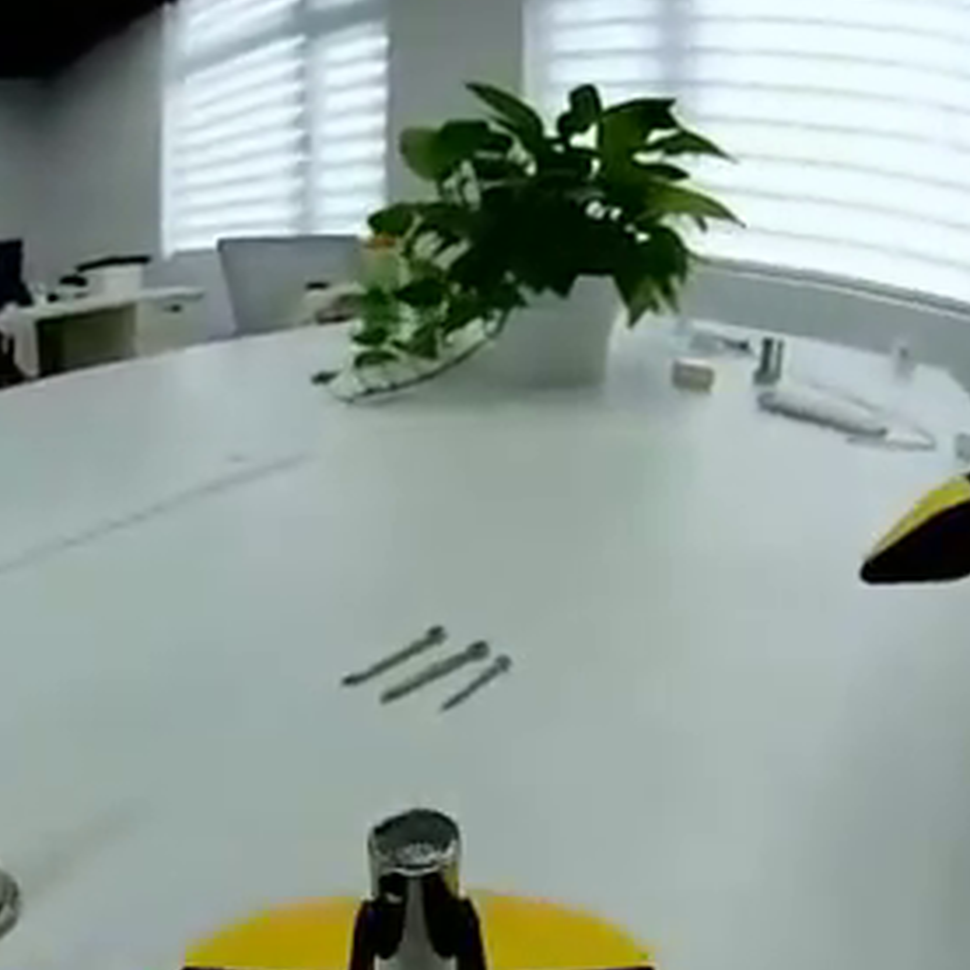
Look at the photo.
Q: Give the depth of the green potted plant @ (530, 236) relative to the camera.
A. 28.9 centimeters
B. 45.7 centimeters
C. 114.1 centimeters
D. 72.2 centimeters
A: D
